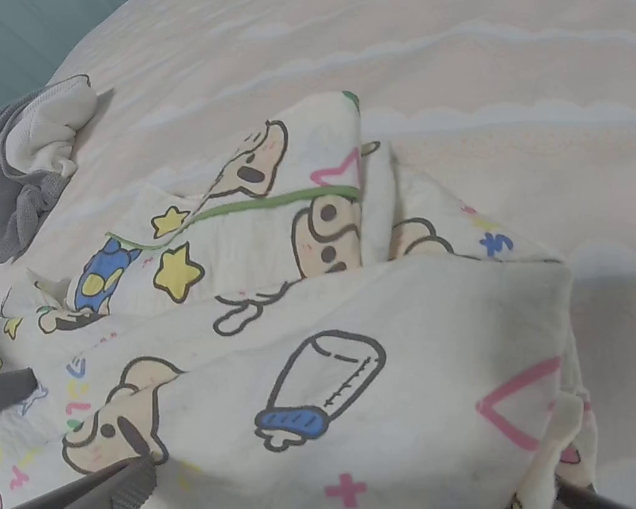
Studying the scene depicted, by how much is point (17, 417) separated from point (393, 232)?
0.179m

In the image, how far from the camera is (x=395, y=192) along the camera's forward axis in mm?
108

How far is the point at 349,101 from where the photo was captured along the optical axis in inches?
4.18

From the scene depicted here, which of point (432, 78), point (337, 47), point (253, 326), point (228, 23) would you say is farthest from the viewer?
point (228, 23)

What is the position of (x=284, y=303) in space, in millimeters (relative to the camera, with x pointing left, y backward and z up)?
(10, -96, -15)

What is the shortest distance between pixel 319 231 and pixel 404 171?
0.047m

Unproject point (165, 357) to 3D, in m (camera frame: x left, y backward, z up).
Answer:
(0.050, -0.095, -0.033)

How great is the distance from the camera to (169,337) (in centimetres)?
9.8

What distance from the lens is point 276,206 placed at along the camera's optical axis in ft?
0.339

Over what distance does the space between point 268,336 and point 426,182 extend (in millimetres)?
78

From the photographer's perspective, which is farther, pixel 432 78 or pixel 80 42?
pixel 80 42

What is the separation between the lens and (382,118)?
15.8 cm

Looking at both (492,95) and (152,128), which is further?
(152,128)

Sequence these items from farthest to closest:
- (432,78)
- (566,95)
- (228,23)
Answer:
(228,23) > (432,78) > (566,95)

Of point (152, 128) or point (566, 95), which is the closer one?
point (566, 95)

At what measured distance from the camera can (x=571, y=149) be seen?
4.65 inches

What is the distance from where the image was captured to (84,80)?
12.36 inches

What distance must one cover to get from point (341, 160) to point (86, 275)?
0.142 meters

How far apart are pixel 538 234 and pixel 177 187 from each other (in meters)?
0.190

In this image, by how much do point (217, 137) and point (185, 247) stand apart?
11.2cm

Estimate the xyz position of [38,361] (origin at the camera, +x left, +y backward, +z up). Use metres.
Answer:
(0.126, -0.110, -0.044)

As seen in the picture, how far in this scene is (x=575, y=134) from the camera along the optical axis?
121mm

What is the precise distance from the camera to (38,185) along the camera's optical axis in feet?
0.881
